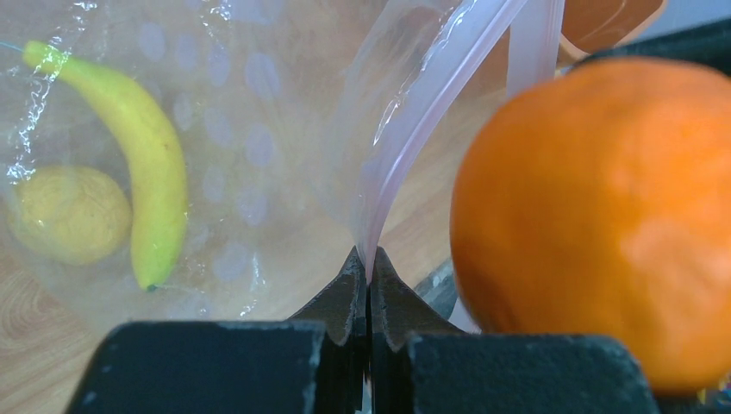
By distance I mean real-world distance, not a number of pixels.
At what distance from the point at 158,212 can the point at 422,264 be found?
26.5 cm

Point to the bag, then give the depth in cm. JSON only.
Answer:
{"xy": [250, 129], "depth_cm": 33.0}

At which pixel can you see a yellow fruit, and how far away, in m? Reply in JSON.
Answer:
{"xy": [69, 216], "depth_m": 0.260}

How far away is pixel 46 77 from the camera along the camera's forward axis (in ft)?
0.85

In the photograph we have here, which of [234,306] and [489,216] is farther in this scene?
[234,306]

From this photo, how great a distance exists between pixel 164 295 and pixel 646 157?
1.039 ft

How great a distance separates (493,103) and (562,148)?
0.47m

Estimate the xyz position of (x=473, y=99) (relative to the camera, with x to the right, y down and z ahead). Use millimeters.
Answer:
(130, -142, 476)

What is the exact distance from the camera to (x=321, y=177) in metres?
0.36

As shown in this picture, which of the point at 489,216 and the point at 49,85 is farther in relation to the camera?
the point at 49,85

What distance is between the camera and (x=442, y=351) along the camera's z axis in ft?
0.11

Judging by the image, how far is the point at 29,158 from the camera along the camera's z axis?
252 mm

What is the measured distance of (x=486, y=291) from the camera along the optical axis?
0.251ft

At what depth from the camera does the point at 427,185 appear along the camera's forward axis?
0.43 metres

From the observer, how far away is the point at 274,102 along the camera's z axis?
343 mm

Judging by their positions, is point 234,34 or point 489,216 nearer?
point 489,216

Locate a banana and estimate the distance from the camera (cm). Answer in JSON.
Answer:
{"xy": [151, 172], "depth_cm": 28.7}

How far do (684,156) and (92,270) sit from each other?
0.33 meters

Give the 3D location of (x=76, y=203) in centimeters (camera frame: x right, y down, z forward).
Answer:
(-21.1, -0.5, 26.3)

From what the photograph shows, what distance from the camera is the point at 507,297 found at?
72 mm
